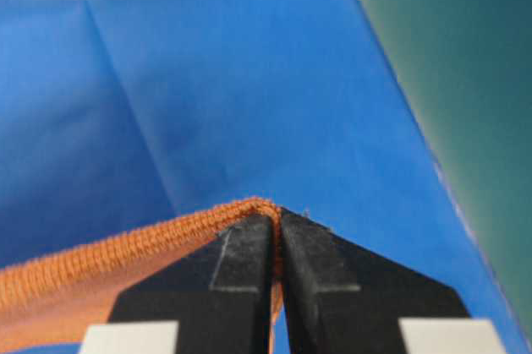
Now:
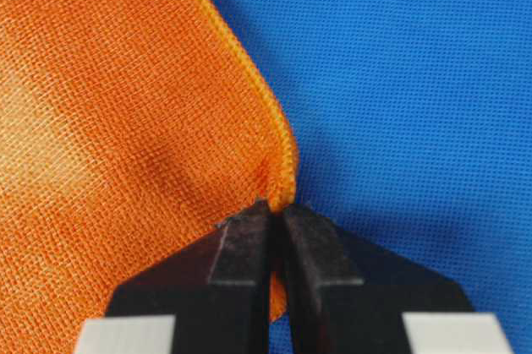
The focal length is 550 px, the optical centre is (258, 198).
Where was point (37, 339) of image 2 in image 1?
out of view
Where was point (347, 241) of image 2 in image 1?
on the gripper
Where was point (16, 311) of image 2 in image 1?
out of view
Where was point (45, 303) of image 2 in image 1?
out of view
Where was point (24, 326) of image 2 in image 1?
out of view
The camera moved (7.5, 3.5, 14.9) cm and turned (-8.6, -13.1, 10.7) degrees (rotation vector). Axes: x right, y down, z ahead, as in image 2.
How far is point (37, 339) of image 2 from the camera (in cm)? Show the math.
In image 1: out of view, so can't triangulate
Depth ≈ 17.0 cm
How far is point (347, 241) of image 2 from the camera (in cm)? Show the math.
In image 1: it moves with the camera, so can't triangulate
Depth ≈ 10.9 cm
